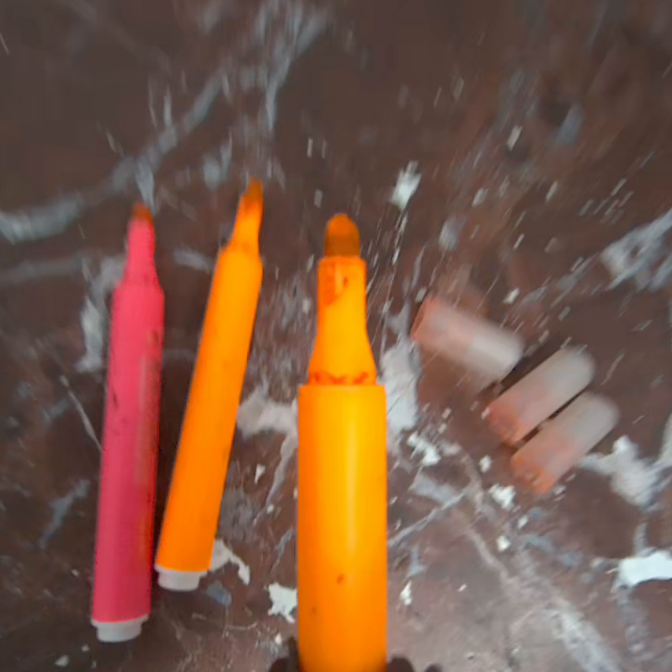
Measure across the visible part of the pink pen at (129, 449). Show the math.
Real span ≈ 12.3 cm
Endpoints: (118, 641), (145, 208)
Span in the image = sqrt((145 - 118)^2 + (641 - 208)^2) = 434 px
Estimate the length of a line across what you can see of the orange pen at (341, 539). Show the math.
Real span ≈ 1.4 cm
Endpoints: (297, 539), (385, 539)
Span in the image = 385 - 297 = 88 px
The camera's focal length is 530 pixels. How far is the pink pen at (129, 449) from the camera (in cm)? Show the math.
Distance = focal length * real span / span in the image = 530 * 12.3 / 434 = 15.0 cm
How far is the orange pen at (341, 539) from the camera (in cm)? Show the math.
Distance = focal length * real span / span in the image = 530 * 1.4 / 88 = 8.4 cm
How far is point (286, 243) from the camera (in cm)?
18.8
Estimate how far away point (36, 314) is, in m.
0.17
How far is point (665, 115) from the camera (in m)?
0.23
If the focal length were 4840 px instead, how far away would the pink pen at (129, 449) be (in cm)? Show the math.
Distance = focal length * real span / span in the image = 4840 * 12.3 / 434 = 137.2 cm
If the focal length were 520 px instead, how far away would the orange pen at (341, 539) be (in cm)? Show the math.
Distance = focal length * real span / span in the image = 520 * 1.4 / 88 = 8.3 cm
